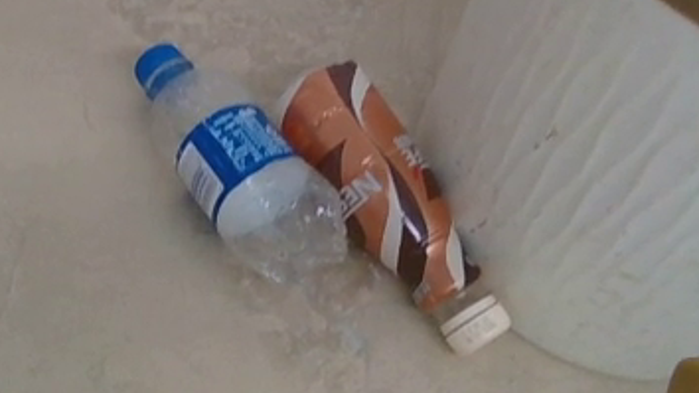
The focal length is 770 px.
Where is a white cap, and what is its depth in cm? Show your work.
Position in the image: (476, 326)
Opposite edges: (448, 344), (505, 308)
Span in the image = sqrt((505 - 448)^2 + (344 - 308)^2) = 67 px
Real span ≈ 3.3 cm
Distance from the camera = focal length * real span / span in the image = 770 * 3.3 / 67 = 37.9 cm
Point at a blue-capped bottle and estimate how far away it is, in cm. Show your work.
Position in the image: (269, 204)
Opposite edges: (194, 199), (276, 127)
Span in the image = sqrt((276 - 194)^2 + (199 - 127)^2) = 109 px
Real span ≈ 5.4 cm
Distance from the camera = focal length * real span / span in the image = 770 * 5.4 / 109 = 38.1 cm
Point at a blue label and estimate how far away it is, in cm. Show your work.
Position in the image: (235, 143)
Opposite edges: (187, 188), (267, 121)
Span in the image = sqrt((267 - 187)^2 + (188 - 121)^2) = 104 px
Real span ≈ 5.3 cm
Distance from the camera = focal length * real span / span in the image = 770 * 5.3 / 104 = 39.2 cm
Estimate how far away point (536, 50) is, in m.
0.327
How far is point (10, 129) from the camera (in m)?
0.426
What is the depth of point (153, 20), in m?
0.508
